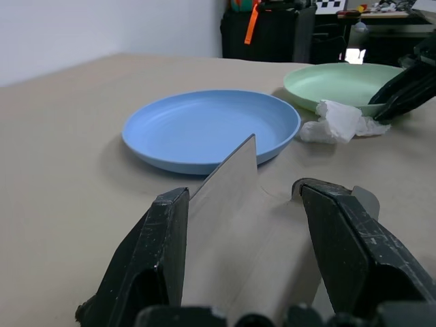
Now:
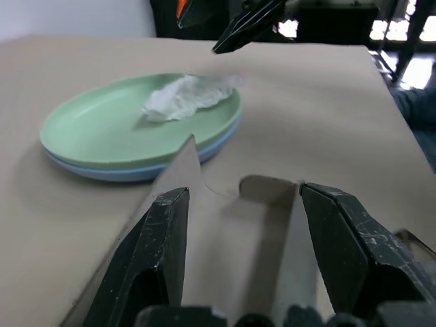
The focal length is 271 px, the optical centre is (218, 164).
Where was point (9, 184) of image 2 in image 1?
[93, 169]
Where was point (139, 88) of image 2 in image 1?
[206, 100]
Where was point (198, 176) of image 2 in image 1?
[255, 176]
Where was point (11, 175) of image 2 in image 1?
[95, 162]
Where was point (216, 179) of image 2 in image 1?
[271, 182]
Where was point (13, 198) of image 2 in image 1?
[95, 180]
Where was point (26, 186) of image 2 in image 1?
[106, 172]
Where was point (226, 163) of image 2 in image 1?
[282, 169]
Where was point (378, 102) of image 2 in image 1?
out of view
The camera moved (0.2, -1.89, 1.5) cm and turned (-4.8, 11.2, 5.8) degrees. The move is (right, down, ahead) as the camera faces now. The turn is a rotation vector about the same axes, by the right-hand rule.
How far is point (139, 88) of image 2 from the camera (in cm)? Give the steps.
In image 1: (206, 100)
Lens distortion: small
Corrected for the turn = (206, 100) rotated by (4.8, -11.2, -5.8) degrees = (143, 77)
Parallax in y = 77 - 88 = -11 px
Pixels from centre = 77 - 164 = -87 px
Depth = (focal length · move down - pixels from centre · move ahead) / parallax = (271 · (-1.89) - (-87) · 1.5) / (-11) = (-512.19 - (-130.5)) / (-11) = -381.69 / (-11) = 34.7 cm
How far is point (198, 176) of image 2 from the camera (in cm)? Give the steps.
In image 1: (255, 176)
Lens distortion: small
Corrected for the turn = (255, 176) rotated by (4.8, -11.2, -5.8) degrees = (202, 152)
Parallax in y = 152 - 176 = -24 px
Pixels from centre = 152 - 164 = -12 px
Depth = (focal length · move down - pixels from centre · move ahead) / parallax = (271 · (-1.89) - (-12) · 1.5) / (-24) = (-512.19 - (-18)) / (-24) = -494.19 / (-24) = 20.6 cm
